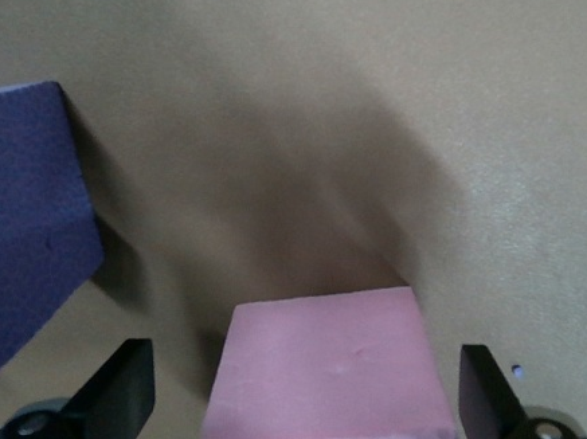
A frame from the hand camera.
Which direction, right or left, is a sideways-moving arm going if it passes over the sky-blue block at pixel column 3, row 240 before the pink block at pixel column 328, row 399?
right

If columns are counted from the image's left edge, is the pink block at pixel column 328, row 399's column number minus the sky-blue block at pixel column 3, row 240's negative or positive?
positive

